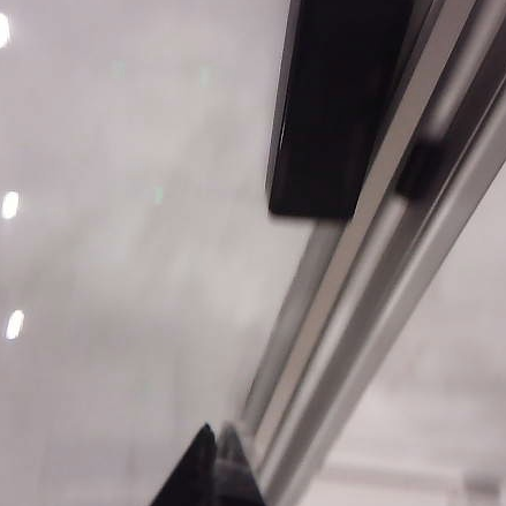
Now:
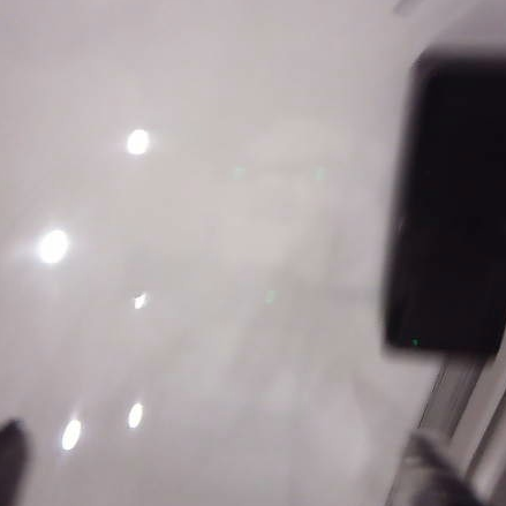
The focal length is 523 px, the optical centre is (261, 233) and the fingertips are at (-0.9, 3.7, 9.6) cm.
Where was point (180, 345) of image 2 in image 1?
[72, 239]
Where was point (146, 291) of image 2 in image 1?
[29, 189]
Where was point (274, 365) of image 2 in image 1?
[168, 254]
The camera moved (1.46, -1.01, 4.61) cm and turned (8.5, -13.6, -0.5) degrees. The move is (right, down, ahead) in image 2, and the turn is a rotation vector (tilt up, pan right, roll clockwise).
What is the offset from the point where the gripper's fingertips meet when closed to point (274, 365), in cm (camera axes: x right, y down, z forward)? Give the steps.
Match in image 1: (168, 254)
Lens distortion: small
With the camera's turn undone = (168, 254) rotated by (-8.5, 13.6, 0.5) degrees = (292, 332)
Disparity in y = 332 − 365 = -33 px
Pixels from centre = 332 − 233 = 99 px
Depth = (focal length × move down − pixels from centre × move ahead) / disparity = (523 × (-1.01) − 99 × 4.61) / (-33) = (-528.23 − 456.39) / (-33) = -984.62 / (-33) = 29.8 cm
Right of the camera = (x − centre x) × depth / focal length = (274 − 261) × 29.8 / 523 = 0.7 cm
Down from the camera = (y − centre y) × depth / focal length = (365 − 233) × 29.8 / 523 = 7.5 cm
Offset = (right, down, depth) − fingertips = (0.7, 7.5, 29.8) − (-0.9, 3.7, 9.6) = (1.6, 3.8, 20.2) cm
If I closed now, would that point be between the fingertips? no
